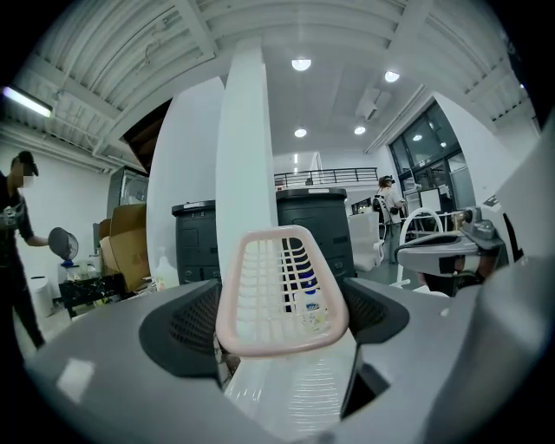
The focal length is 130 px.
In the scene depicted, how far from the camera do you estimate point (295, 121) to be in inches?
177.48

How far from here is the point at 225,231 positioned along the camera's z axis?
0.452m

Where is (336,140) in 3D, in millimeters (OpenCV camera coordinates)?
(2780, -3835, 5540)

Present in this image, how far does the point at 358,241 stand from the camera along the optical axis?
136.6 centimetres

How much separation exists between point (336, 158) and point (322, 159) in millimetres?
802

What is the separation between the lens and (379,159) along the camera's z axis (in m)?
5.680

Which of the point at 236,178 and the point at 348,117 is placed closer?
the point at 236,178

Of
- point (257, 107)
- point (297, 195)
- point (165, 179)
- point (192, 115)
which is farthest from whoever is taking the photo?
point (192, 115)

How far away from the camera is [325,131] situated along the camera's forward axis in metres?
5.036

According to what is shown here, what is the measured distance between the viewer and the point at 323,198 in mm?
769

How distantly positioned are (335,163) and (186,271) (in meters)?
7.053

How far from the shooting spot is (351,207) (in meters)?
6.163

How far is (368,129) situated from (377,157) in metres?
1.792

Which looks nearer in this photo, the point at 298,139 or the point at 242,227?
the point at 242,227

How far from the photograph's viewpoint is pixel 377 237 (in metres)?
1.186

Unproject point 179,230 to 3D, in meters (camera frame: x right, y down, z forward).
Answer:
(-0.715, 0.078, 0.804)

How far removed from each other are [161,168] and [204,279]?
0.958 meters

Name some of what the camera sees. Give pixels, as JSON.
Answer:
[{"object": "tray", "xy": [282, 303]}]
